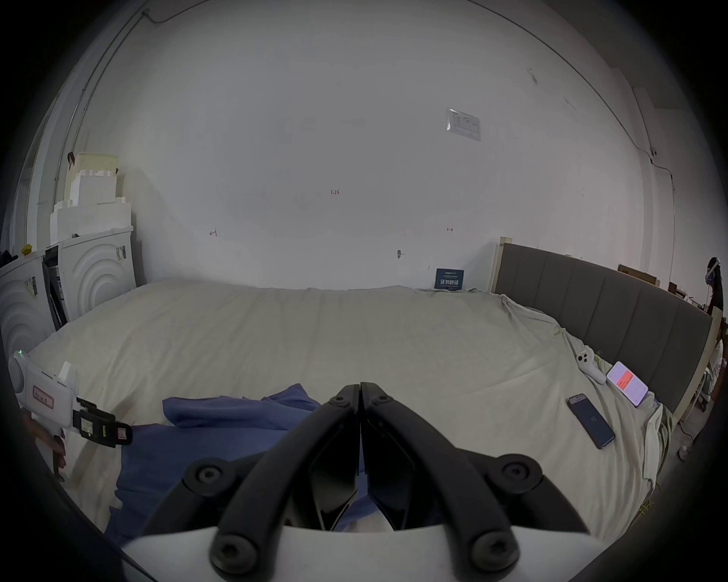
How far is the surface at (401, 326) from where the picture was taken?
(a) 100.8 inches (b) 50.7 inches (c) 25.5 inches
c
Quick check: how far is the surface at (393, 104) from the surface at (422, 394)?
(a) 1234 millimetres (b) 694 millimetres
a
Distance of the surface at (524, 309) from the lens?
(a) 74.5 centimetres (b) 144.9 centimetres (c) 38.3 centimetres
a
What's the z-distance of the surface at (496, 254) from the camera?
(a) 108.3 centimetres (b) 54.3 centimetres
a
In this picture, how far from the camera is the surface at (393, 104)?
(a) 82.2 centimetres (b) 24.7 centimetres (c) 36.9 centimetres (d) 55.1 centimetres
a
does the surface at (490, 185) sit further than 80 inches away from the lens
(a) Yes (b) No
b
